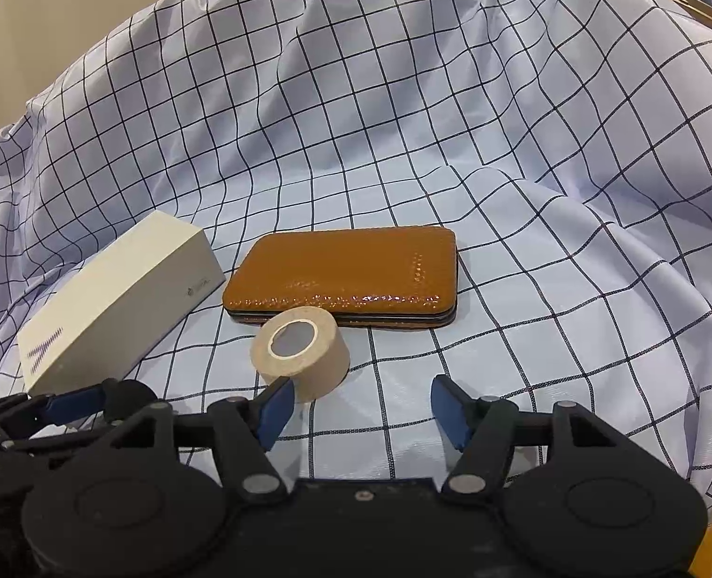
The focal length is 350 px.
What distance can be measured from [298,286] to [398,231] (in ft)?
0.254

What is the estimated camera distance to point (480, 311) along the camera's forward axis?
19.5cm

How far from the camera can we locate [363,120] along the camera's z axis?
338 mm

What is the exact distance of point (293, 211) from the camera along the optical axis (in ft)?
1.091

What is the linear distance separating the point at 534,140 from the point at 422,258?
0.546ft

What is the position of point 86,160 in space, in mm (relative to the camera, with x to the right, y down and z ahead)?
(-324, -156, 308)

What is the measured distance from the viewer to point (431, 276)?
0.202 metres

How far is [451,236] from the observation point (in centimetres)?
22.5

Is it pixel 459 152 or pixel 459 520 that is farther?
pixel 459 152

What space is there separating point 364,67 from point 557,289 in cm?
27.9

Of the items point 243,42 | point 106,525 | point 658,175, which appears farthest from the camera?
point 243,42

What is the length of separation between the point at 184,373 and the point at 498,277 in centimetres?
21.3

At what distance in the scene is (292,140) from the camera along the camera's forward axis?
0.357 metres

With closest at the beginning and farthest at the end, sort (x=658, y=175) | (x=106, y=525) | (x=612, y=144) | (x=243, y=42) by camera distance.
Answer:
(x=106, y=525)
(x=658, y=175)
(x=612, y=144)
(x=243, y=42)

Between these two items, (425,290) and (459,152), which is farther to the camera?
(459,152)

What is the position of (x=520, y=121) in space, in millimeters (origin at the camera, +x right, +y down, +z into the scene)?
(148, -155, 270)

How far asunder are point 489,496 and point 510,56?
361 millimetres

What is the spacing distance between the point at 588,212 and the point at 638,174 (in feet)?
0.163

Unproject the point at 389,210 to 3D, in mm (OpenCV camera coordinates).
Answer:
(29, -68, 302)

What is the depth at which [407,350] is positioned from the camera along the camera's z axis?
0.606 feet

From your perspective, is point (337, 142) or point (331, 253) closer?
point (331, 253)

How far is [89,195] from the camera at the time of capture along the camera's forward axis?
33.4 centimetres
